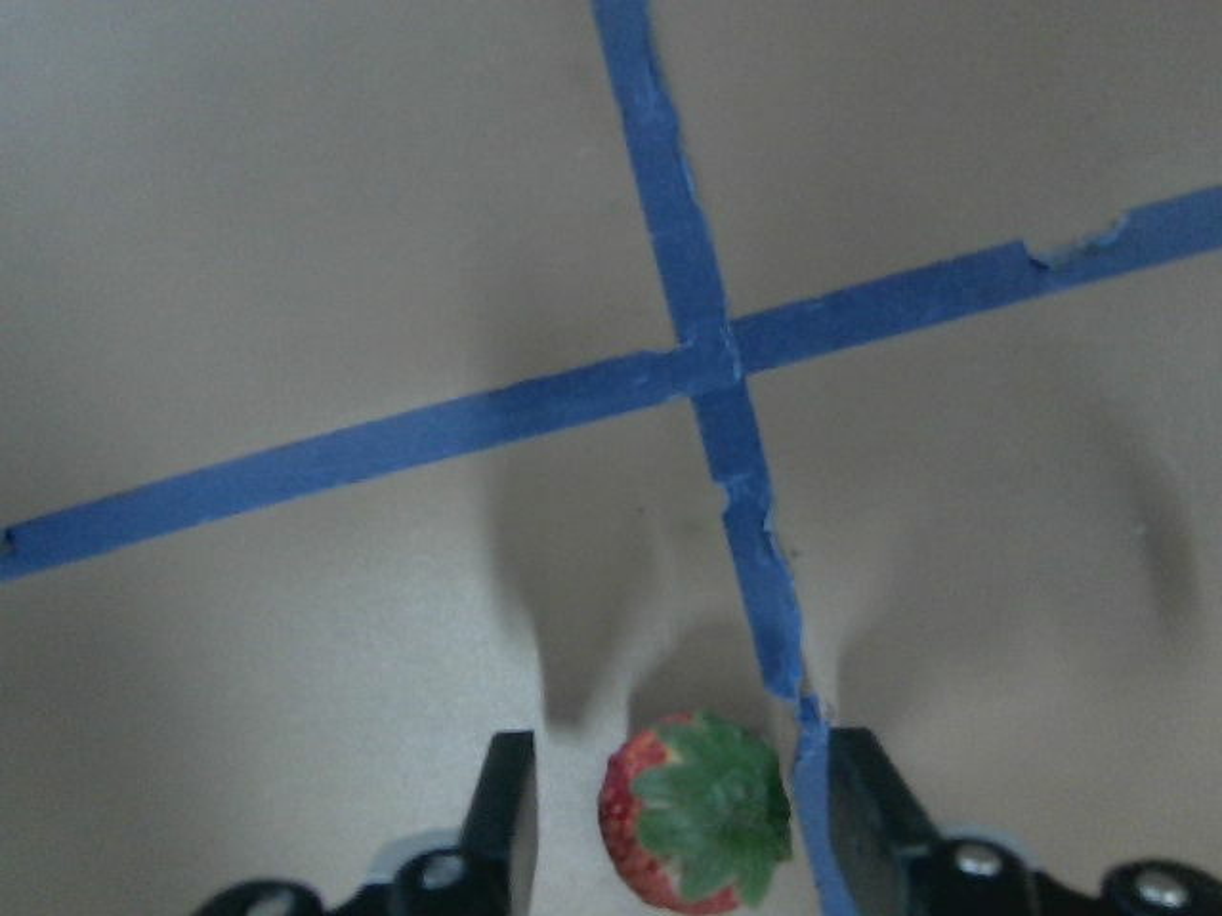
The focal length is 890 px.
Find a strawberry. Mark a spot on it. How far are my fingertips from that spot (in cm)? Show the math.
Where the fingertips would meet: pixel (681, 780), depth ~ 16.0 cm
Strawberry: pixel (694, 806), depth ~ 14.5 cm
Forward = object depth - fingertip depth = 14.5 - 16.0 = -1.5 cm
Right of the fingertips ~ 0.1 cm
Down from the fingertips ~ -0.1 cm
Total distance = sqrt(forward**2 + right**2 + down**2) = sqrt((-1.5)**2 + 0.1**2 + (-0.1)**2) = 1.5 cm
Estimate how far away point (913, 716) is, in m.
0.158
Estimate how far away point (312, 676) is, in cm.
16.6
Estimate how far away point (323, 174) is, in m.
0.152
